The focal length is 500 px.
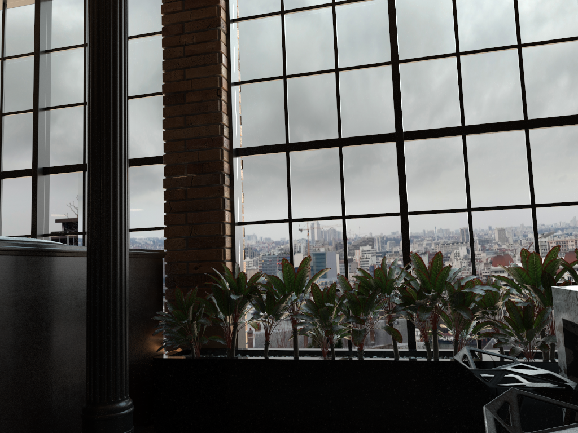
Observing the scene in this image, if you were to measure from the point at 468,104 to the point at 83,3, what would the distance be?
3.25 meters

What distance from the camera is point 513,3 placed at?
3.37 meters

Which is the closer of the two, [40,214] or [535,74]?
[535,74]

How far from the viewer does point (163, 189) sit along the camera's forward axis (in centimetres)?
389

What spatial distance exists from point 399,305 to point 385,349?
476 millimetres

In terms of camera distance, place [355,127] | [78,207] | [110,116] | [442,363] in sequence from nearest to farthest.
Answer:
[110,116] < [442,363] < [355,127] < [78,207]

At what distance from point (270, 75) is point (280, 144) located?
1.78ft

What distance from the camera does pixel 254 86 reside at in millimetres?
3782

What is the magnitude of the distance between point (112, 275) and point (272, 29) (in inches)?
89.8

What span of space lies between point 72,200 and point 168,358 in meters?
1.73

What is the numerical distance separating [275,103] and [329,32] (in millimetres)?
650

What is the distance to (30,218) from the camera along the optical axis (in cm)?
418

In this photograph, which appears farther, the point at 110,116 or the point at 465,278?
the point at 465,278

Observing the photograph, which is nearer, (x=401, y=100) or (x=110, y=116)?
(x=110, y=116)

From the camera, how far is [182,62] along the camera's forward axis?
12.2 ft

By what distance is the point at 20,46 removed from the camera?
14.3 ft

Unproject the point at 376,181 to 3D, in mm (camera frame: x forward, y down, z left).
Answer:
(3492, -246, -608)

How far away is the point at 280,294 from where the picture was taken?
3.30 m

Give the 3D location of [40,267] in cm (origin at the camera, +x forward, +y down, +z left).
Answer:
(241, 25, 120)

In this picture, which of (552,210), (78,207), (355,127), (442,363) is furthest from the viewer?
(78,207)

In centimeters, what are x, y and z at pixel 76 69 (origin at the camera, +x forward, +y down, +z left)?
(420, -123, 178)

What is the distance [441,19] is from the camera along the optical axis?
3480 mm

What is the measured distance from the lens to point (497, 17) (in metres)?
3.39
